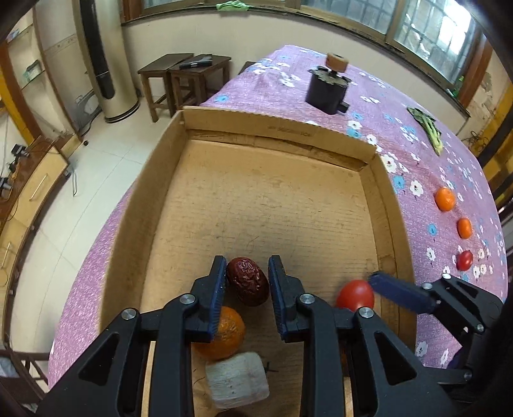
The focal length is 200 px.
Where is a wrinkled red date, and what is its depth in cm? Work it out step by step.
Position in the image: (247, 281)
Opposite edges: (234, 290), (263, 272)
Span in the image = sqrt((263 - 234)^2 + (290 - 272)^2) = 34 px
Real span: about 2.0 cm
Depth = focal length * real span / span in the image = 200 * 2.0 / 34 = 11.8 cm
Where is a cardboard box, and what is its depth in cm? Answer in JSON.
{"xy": [262, 135], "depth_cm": 17.5}
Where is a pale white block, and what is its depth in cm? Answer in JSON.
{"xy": [236, 380], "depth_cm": 7.1}
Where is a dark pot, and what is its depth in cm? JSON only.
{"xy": [326, 88], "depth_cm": 22.3}
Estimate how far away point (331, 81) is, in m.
0.215
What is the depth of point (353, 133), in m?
0.222
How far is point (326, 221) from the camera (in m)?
0.160
